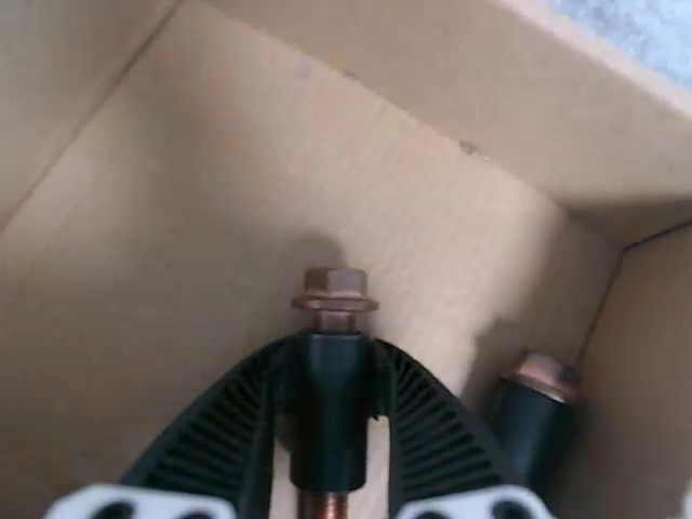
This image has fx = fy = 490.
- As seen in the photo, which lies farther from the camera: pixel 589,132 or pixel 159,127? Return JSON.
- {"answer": "pixel 159,127"}
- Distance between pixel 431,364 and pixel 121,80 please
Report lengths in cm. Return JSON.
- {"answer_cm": 11.3}
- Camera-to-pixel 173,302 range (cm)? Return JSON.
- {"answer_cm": 12.3}
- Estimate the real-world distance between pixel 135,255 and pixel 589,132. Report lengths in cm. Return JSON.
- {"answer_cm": 11.3}
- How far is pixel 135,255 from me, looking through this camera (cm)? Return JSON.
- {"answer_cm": 12.4}
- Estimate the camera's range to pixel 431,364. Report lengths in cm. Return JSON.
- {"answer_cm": 12.9}
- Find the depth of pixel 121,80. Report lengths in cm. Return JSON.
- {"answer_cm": 13.3}
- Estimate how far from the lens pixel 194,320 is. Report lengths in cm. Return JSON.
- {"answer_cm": 12.3}
